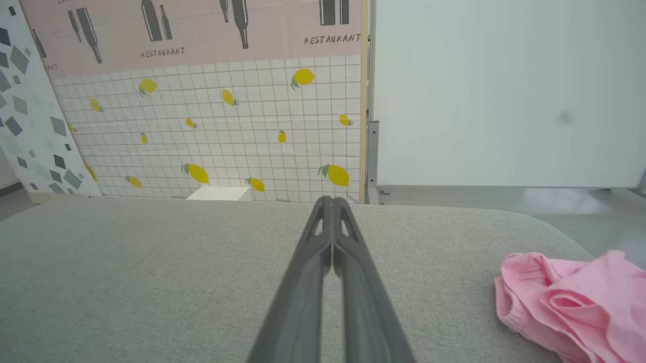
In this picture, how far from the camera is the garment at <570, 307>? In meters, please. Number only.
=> 0.184
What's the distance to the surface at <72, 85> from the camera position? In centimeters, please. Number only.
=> 95.2
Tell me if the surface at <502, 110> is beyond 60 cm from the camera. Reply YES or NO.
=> YES
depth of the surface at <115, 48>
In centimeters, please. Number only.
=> 86.2
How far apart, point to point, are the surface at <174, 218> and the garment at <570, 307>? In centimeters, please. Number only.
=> 51.3
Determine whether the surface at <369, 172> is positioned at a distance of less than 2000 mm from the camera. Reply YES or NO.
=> YES
